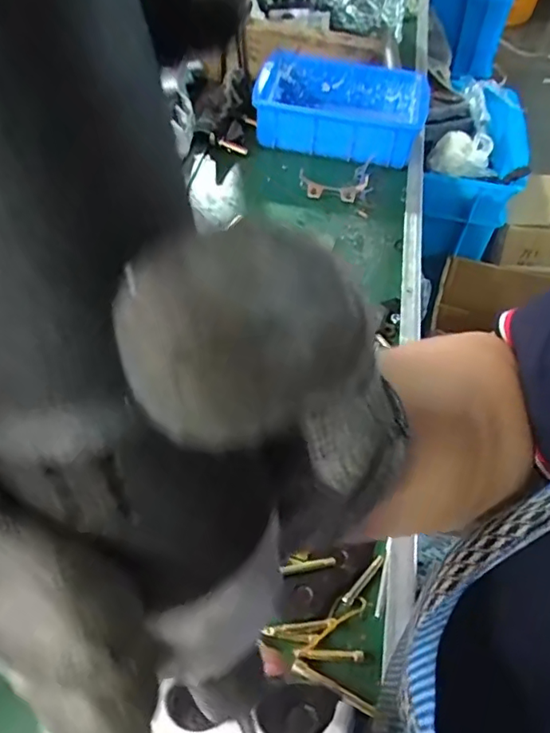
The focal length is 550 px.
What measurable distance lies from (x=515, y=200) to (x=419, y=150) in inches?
15.89

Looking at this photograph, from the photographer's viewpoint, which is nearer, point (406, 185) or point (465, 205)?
point (406, 185)

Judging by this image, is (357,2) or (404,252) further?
(357,2)

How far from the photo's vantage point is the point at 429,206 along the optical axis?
97.8 cm

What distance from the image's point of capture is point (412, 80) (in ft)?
2.374

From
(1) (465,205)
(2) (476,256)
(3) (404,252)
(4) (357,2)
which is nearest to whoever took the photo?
(3) (404,252)

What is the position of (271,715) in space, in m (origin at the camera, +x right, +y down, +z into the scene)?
(-0.001, 0.129, 0.202)

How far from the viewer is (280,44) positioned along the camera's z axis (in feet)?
2.328

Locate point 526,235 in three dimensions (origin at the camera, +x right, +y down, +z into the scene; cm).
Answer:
(48.4, -25.2, 105.5)

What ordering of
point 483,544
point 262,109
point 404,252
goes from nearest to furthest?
point 483,544 < point 404,252 < point 262,109

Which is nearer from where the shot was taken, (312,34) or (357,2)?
(312,34)

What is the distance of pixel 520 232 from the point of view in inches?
41.56

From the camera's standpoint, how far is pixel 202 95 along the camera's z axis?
0.742m

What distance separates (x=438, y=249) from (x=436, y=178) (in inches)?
6.19

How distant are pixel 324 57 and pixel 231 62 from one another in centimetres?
13.0

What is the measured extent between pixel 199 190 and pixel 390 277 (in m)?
0.244

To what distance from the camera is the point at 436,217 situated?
3.269 feet

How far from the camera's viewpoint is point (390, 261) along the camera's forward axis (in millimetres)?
582

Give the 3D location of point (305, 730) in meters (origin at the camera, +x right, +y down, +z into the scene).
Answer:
(0.011, 0.126, 0.190)

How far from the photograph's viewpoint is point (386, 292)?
1.784ft

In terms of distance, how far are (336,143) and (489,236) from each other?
49.0 cm

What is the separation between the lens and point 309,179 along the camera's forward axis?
2.154 ft

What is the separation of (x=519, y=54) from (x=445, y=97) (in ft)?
5.057
